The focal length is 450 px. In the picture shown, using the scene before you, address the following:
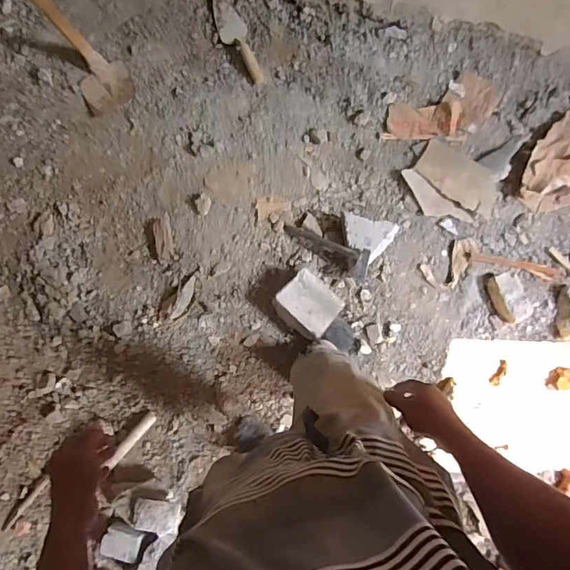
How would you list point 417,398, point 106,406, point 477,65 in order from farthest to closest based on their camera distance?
point 477,65, point 106,406, point 417,398

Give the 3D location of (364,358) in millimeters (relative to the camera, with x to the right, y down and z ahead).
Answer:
(226, 212, 1276)

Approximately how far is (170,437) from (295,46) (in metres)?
1.259

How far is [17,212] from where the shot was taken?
1380mm

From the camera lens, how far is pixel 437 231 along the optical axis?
52.32 inches

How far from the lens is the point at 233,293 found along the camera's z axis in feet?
4.319

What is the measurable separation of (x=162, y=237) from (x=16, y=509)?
0.872 m

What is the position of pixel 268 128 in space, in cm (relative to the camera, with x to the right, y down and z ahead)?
(-5.0, -48.1, 139.1)

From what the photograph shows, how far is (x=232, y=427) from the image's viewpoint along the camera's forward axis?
1.262 m

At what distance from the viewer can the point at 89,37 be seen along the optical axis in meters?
1.457

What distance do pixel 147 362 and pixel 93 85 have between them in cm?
91.6

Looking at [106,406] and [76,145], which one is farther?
[76,145]

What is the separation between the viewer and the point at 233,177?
1366 mm

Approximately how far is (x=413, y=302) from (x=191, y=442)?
75.4 centimetres

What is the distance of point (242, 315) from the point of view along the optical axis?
4.295 ft

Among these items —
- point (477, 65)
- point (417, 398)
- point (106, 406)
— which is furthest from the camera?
point (477, 65)

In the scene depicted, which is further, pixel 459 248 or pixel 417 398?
pixel 459 248

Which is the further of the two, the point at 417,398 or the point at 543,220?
the point at 543,220

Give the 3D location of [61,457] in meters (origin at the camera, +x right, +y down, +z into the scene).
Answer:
(-0.296, 0.228, 0.573)

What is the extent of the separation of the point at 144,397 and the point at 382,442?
91.3 cm

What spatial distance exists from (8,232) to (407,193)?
4.020 feet

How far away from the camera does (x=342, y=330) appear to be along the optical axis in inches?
49.53

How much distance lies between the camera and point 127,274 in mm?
1340
